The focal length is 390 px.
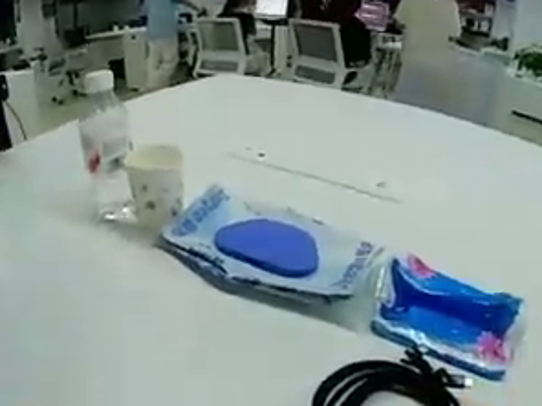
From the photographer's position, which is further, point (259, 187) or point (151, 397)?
point (259, 187)

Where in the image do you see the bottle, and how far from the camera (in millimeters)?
[103, 145], 394 millimeters

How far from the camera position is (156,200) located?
1.317 feet

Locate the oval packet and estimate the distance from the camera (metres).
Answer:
(270, 247), 0.378 metres

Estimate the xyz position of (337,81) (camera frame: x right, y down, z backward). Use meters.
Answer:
(0.474, -0.875, -2.632)

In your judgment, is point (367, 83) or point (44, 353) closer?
point (44, 353)

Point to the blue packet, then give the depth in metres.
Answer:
(447, 313), 0.304 metres

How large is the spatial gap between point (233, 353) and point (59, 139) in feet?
2.12

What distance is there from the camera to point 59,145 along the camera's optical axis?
68.3 cm

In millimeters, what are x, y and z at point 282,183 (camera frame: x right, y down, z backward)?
(17, -27, -542)

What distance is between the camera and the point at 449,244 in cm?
42.7

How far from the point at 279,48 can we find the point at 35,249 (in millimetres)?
3681

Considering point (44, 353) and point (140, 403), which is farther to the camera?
point (44, 353)

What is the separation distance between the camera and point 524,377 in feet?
0.83

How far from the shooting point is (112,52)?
472.5 centimetres

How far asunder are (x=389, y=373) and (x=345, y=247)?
15.0 cm

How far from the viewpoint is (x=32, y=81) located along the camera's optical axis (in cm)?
180.1

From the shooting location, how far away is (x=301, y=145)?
673 millimetres

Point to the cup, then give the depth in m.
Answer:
(154, 183), 0.389 m

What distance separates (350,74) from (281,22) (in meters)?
1.15

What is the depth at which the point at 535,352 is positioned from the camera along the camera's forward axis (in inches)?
10.94
